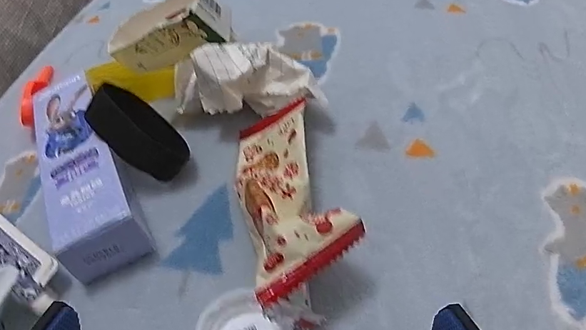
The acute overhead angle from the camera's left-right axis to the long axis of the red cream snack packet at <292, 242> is 76 degrees.
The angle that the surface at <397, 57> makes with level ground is 0 degrees.
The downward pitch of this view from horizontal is 48 degrees.
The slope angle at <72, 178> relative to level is 2 degrees.
